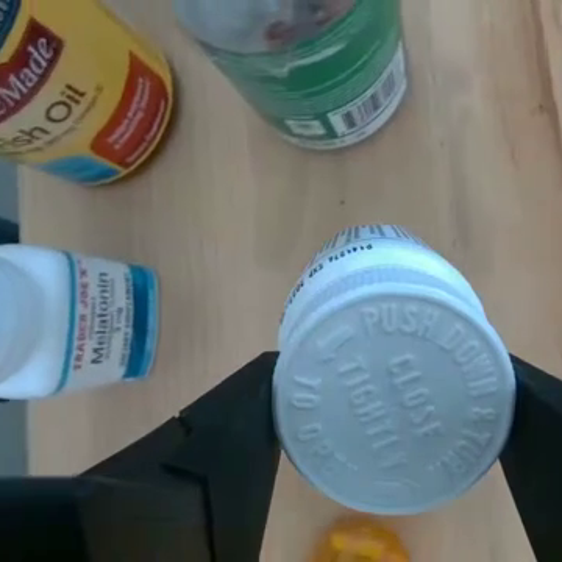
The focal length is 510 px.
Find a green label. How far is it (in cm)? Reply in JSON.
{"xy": [323, 86], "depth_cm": 14.9}
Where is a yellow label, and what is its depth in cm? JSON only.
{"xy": [50, 85], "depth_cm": 15.5}
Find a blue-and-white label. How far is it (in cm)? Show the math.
Location: (113, 334)
Opposite edges: (105, 383), (113, 263)
Size in the image = √((113 - 105)² + (383 - 263)²) = 120 px
Physical size ≈ 4.4 cm
Depth = focal length × physical size / size in the image = 510 × 4.4 / 120 = 18.7 cm
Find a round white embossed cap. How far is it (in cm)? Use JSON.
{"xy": [397, 383], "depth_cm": 8.3}
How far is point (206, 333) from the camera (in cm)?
20.9
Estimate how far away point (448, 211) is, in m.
0.193
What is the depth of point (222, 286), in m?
0.210
